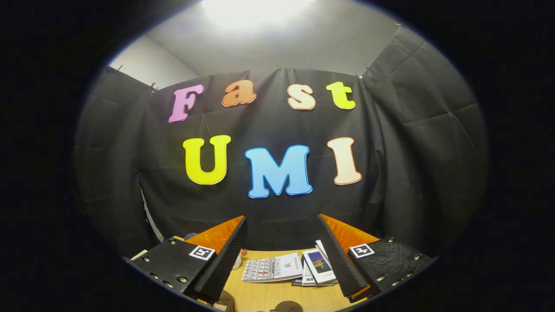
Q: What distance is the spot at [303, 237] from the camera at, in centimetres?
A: 69.1 cm.
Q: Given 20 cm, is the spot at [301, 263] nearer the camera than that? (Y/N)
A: N.
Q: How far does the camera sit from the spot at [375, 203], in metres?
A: 0.593 m.
